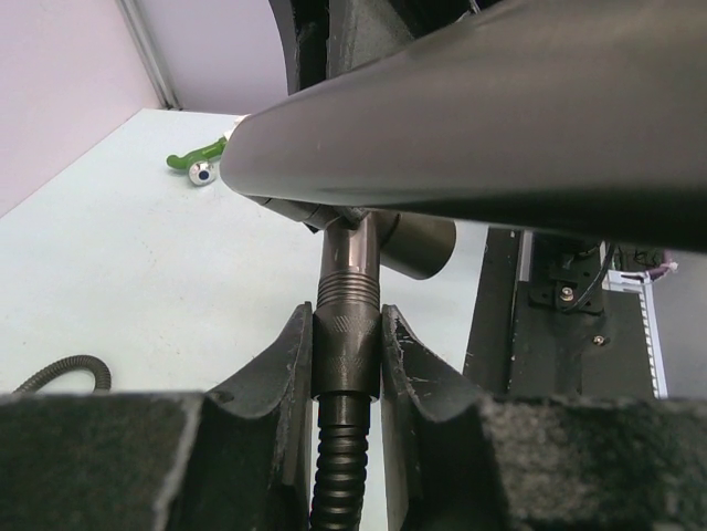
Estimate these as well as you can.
Operator: How far is the spot at pixel x=328, y=353 from me, looking through this camera? Measure in millimeters. Roughly is fine. Leave out the unit.
Robot: 123
Operator: How far is the spot at pixel x=577, y=382 from me, looking through this camera? Measure in millimeters. Roughly is fine. Leave out the unit.
Robot: 379
Operator: How far is the spot at pixel x=109, y=41 from me, looking through this camera? Measure in millimeters. Roughly is fine. Leave out the unit.
Robot: 778
Operator: How far is the spot at pixel x=495, y=374 from me, looking through this camera? Measure in millimeters. Roughly is fine. Leave out the unit.
Robot: 400
Operator: How far is the spot at pixel x=298, y=118 from me, looking through this camera? Measure in millimeters. Roughly is fine. Leave out the unit.
Robot: 110
Operator: How far is the spot at pixel x=274, y=80 from me, looking through this camera? Measure in millimeters. Roughly is fine. Leave out the unit.
Robot: 817
Operator: Compute the depth of the spot at pixel x=194, y=39 in camera coordinates. Measure in millimeters. Roughly is fine. Leave out the unit.
Robot: 813
Operator: need distance the spot at pixel x=577, y=382 to the spot at pixel x=495, y=374
Measure in millimeters. Roughly is fine. Leave out the unit.
Robot: 69
